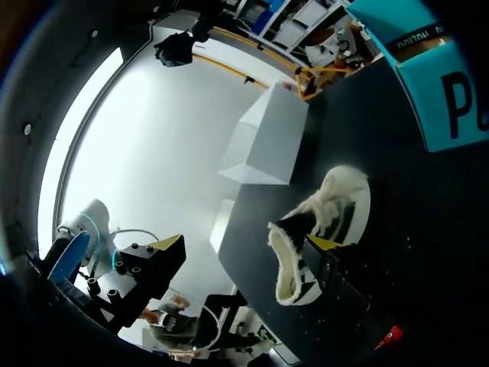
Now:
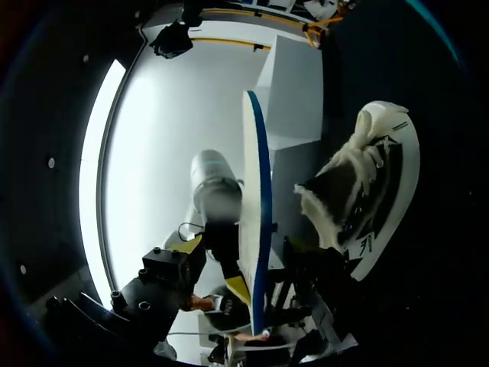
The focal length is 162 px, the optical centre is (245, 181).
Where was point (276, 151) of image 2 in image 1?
[244, 184]
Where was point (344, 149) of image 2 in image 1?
[309, 200]
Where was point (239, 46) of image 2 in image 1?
[232, 74]
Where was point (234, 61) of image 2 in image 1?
[224, 87]
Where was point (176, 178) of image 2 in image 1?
[139, 187]
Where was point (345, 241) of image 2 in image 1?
[303, 267]
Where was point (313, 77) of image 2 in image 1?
[295, 129]
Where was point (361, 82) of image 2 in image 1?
[336, 144]
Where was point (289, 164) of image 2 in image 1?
[254, 200]
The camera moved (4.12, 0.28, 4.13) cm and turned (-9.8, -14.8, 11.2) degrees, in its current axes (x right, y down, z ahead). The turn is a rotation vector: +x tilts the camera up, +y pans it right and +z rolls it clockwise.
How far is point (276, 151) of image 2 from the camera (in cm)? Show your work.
Match in image 1: (244, 184)
Lens distortion: small
Corrected for the turn = (244, 184) rotated by (9.8, 14.8, -11.2) degrees = (285, 152)
Parallax in x = 285 − 276 = 9 px, too small to triangulate
Estimated depth ≈ 70.9 cm
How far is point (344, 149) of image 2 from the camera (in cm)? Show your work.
Match in image 1: (309, 200)
Lens distortion: too large to triangulate
Estimated depth ≈ 15.3 cm
